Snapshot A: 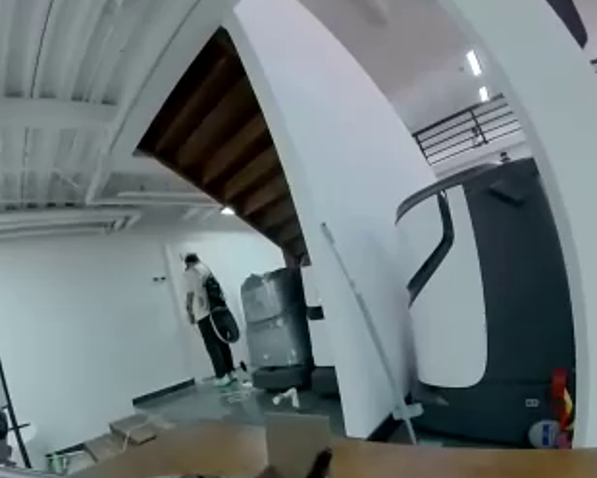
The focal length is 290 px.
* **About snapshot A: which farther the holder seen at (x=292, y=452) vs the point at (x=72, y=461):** The point at (x=72, y=461)
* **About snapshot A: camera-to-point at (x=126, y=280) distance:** 3.17 m
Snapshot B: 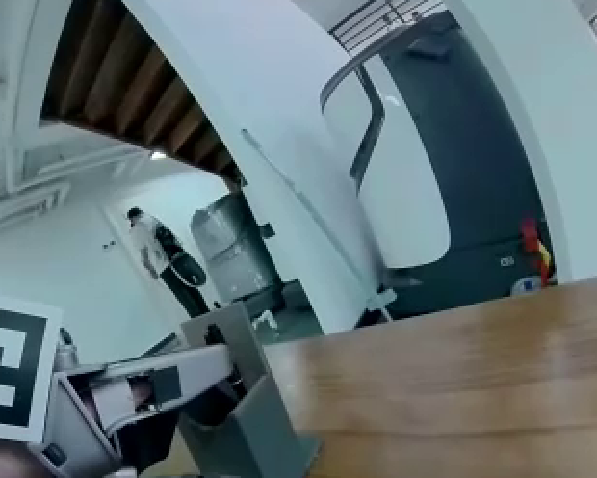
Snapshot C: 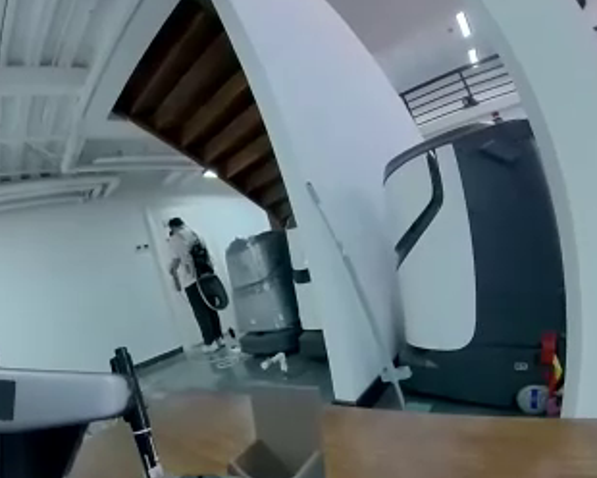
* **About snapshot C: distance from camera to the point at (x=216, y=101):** 2.33 m
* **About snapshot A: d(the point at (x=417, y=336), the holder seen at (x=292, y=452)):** 1.21 m
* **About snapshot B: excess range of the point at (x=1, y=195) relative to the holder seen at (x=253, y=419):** 2.06 m
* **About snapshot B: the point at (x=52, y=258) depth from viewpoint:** 2.59 m
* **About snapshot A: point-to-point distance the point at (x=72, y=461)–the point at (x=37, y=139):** 3.12 m
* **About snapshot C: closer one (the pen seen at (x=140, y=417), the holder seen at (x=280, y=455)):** The pen
